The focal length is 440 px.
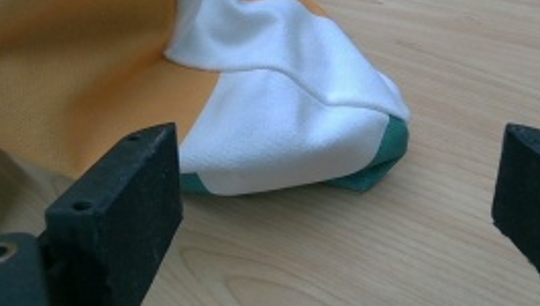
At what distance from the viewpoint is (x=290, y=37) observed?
8.03 inches

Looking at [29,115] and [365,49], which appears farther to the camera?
[365,49]

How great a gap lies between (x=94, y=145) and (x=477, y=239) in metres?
0.17

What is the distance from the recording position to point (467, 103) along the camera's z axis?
271 mm

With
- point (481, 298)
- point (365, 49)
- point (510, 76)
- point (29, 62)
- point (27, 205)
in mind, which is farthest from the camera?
point (365, 49)

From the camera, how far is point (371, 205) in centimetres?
22.3

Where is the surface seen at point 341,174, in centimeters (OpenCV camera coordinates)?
(3.4, 1.0, 20.7)

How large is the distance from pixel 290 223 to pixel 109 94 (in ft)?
0.34

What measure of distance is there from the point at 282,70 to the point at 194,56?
0.04 meters

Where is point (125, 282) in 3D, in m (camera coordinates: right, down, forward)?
(-0.023, 0.021, 0.075)

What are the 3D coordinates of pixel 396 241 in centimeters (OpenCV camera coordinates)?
(5.9, 4.1, 20.7)

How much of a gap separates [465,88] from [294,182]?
15.5cm

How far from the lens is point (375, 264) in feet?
0.66

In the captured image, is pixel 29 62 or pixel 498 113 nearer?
pixel 29 62

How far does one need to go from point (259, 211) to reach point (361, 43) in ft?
0.56

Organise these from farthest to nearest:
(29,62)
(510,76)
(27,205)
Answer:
(510,76) > (27,205) > (29,62)

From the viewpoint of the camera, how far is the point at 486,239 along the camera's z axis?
0.665 ft

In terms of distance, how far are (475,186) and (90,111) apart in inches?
7.31

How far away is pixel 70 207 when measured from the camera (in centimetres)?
6.8

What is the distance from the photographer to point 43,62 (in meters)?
0.16

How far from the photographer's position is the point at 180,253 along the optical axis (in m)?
0.21

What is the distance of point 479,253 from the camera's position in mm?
198

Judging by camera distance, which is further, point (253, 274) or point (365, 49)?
point (365, 49)
